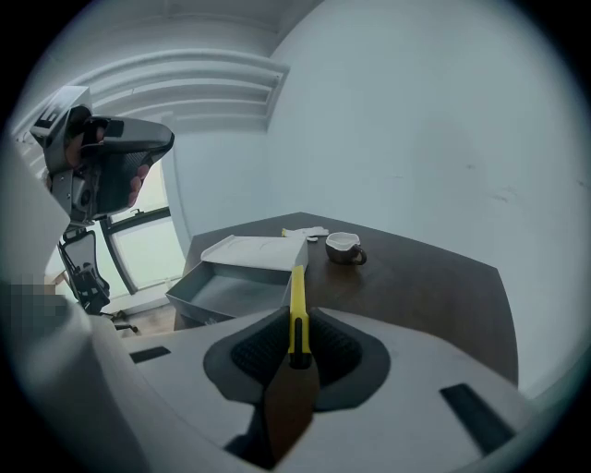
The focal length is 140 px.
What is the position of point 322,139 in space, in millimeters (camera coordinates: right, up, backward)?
(153, 637, -765)

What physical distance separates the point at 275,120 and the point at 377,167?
1.17 m

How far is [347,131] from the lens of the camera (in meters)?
0.62

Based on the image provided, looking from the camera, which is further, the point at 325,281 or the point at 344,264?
the point at 344,264

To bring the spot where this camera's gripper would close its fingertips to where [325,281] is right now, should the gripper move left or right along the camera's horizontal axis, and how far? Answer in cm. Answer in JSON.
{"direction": "right", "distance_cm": 7.3}

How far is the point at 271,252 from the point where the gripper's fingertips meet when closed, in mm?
222

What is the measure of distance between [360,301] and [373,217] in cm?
52.5

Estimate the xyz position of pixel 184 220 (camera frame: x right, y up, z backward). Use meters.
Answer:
(-1.137, 0.193, -1.157)

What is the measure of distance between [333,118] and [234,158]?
1.06 metres

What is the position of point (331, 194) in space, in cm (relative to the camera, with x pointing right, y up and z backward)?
(20.6, 28.6, -84.6)

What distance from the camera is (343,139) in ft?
2.15

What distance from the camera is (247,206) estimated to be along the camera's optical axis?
1.47 meters

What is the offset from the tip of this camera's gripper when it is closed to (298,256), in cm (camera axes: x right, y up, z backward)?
(0.8, 1.7, -19.0)

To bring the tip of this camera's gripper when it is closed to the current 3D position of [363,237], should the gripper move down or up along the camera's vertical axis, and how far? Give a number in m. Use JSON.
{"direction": "up", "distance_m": 0.061}

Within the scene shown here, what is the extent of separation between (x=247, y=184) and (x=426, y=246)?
1.56 m

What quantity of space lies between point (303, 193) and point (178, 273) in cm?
180.0

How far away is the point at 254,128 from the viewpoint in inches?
49.12

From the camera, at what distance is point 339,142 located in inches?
26.88

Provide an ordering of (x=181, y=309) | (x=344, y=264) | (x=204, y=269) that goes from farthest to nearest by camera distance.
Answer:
1. (x=344, y=264)
2. (x=204, y=269)
3. (x=181, y=309)

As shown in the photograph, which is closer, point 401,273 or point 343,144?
point 401,273

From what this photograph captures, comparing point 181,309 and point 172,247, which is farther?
point 172,247

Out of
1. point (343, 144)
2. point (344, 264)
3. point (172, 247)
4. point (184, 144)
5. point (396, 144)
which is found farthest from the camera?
point (172, 247)

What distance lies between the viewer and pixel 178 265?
1412 millimetres

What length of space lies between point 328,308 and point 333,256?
0.544 ft

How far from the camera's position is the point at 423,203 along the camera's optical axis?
440mm

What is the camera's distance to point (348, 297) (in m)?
0.27

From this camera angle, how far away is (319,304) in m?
0.26
